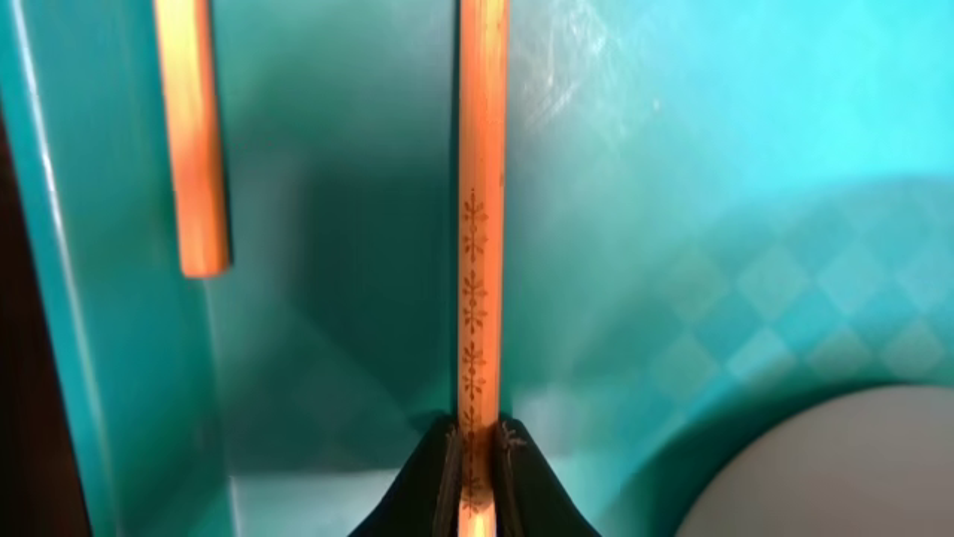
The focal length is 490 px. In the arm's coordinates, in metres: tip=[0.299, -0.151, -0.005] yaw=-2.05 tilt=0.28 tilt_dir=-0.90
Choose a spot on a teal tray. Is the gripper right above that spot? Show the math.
Teal tray: pixel (731, 269)
Spot straight below the gripper: (473, 441)
Offset right in the picture ≈ 0.052 m
Offset up in the picture ≈ 0.035 m
Picture right, in the arm's axes = (cos(yaw), sin(yaw)) = (cos(-2.05), sin(-2.05)) = (-0.461, -0.887)
Picture up, in the arm's axes = (-sin(yaw), cos(yaw)) = (0.887, -0.461)
Move = offset right × picture right + offset up × picture up = 0.052 × (-0.461, -0.887) + 0.035 × (0.887, -0.461) = (0.007, -0.062) m
New position = tip + move = (0.299, -0.151) + (0.007, -0.062) = (0.306, -0.213) m
Distance to move = √(0.007² + (-0.062)²) = 0.062 m
Lined up (within 0.02 m)? 0.062 ≥ 0.02, so no
